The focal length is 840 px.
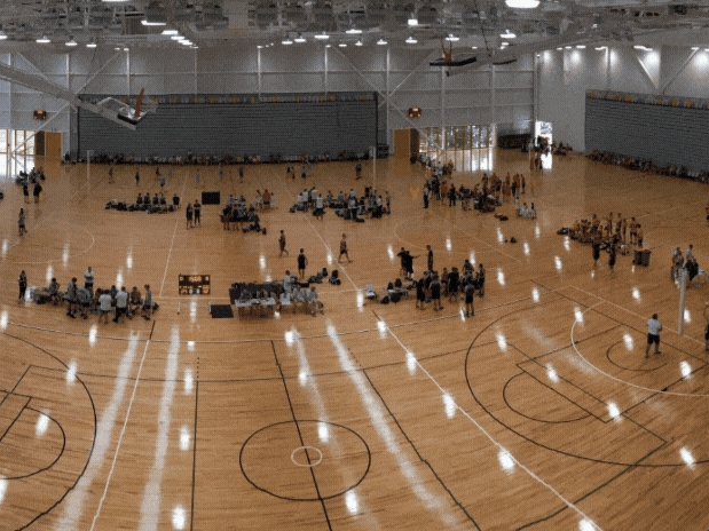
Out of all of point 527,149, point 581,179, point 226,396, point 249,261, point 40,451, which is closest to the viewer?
point 40,451

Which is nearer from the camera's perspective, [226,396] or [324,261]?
[226,396]

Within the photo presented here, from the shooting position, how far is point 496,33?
37847 millimetres

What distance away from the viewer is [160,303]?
82.0ft

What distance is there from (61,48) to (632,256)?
37.1 meters

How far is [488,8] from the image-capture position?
2935cm

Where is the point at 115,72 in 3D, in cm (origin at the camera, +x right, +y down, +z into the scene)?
(-1563, -1262, 5377)

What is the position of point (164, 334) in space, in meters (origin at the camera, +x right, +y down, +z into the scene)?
(-5.15, 1.88, 22.42)

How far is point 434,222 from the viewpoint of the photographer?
36681 millimetres

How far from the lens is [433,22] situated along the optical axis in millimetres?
28607

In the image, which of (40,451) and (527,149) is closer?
(40,451)

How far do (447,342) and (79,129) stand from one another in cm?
3905

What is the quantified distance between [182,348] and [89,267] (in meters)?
8.24

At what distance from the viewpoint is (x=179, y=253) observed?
31.0 meters

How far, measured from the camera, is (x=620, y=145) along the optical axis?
53.4 meters

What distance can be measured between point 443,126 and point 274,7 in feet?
103

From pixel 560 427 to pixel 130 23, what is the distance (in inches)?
965

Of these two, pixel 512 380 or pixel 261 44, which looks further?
pixel 261 44

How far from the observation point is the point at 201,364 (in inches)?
802

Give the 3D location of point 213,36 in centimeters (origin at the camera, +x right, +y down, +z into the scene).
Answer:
(-695, -1134, 4104)

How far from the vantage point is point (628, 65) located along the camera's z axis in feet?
175

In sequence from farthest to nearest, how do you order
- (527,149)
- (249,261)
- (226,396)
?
(527,149)
(249,261)
(226,396)

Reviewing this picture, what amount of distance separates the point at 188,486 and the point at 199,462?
88 centimetres
